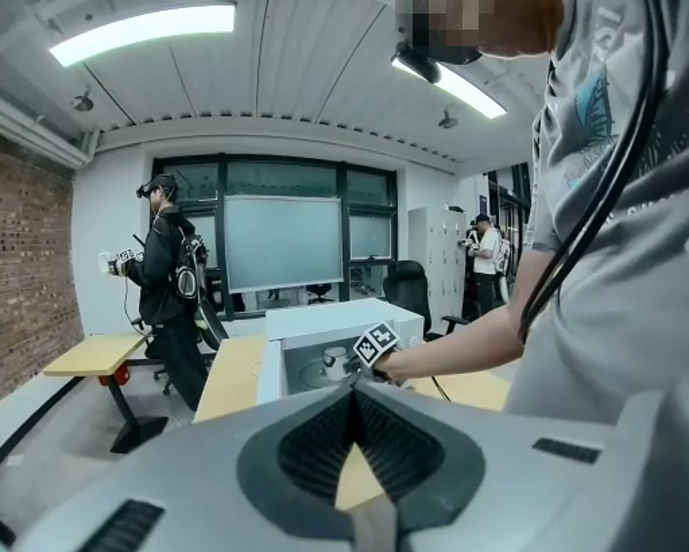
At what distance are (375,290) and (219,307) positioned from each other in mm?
2376

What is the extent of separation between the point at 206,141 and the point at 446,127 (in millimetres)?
2629

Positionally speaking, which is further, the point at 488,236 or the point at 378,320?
the point at 488,236

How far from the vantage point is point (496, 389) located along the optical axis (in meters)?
0.536

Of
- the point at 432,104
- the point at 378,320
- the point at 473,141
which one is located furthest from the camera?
the point at 473,141

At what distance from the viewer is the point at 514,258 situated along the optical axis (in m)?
4.671

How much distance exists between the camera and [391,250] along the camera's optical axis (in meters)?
3.377

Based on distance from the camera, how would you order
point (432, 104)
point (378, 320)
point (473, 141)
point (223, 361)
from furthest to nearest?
point (473, 141), point (432, 104), point (223, 361), point (378, 320)

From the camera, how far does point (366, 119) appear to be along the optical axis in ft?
7.176

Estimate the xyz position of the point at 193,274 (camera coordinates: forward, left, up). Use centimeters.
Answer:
(108.4, 91.8, 1.4)

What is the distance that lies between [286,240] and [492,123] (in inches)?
124.77

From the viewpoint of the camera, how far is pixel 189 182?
2180 mm

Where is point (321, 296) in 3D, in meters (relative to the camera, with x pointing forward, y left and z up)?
(3.081, 0.352, -0.309)

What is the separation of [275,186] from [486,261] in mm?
3117

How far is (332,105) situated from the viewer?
1919mm

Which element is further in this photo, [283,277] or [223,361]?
[283,277]

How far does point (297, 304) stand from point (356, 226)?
4.912 ft

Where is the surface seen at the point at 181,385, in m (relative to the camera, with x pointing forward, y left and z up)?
(1.063, 1.110, -0.726)

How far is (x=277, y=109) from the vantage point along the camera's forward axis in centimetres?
192.1

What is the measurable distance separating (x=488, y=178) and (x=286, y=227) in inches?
190.02

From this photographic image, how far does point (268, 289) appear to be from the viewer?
8.912ft

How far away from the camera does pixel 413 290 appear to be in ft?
5.693

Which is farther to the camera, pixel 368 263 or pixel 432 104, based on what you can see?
pixel 368 263
